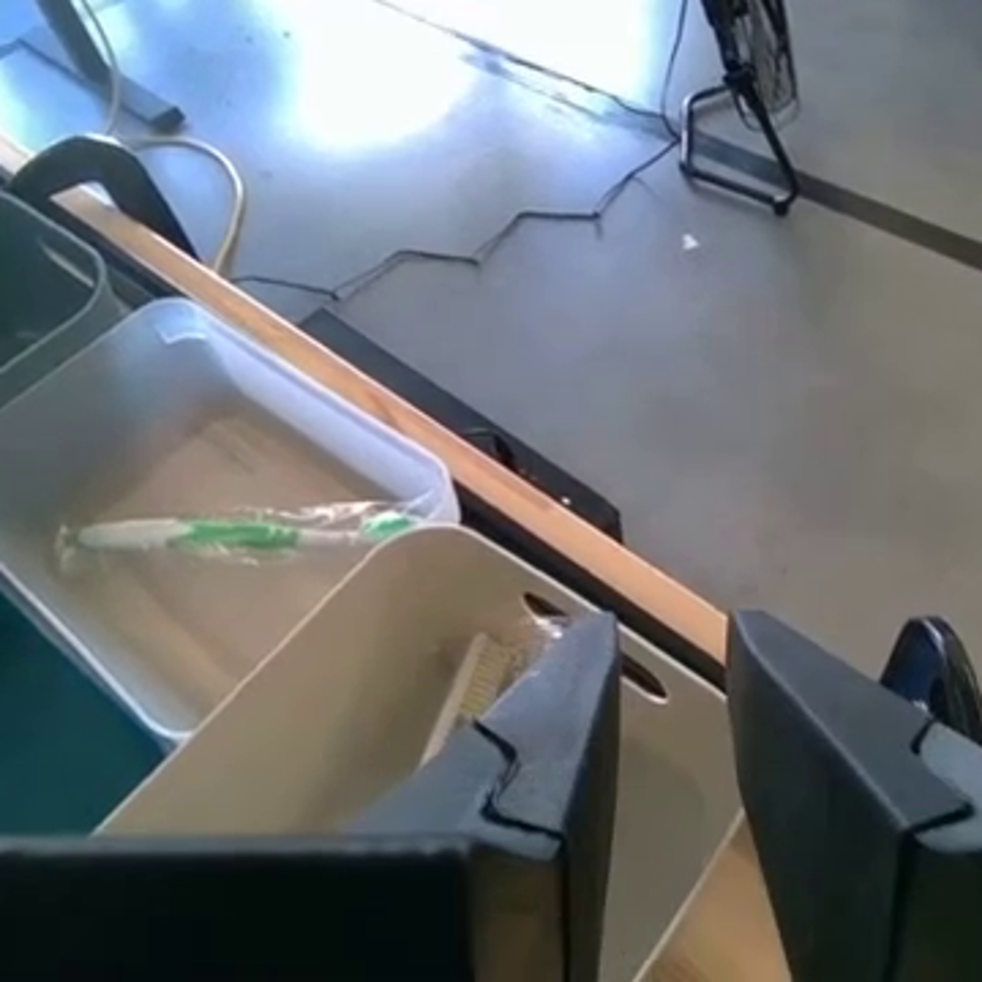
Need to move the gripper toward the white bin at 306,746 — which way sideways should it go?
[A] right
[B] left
[B] left
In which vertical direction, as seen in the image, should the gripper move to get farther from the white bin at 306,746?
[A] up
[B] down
[A] up
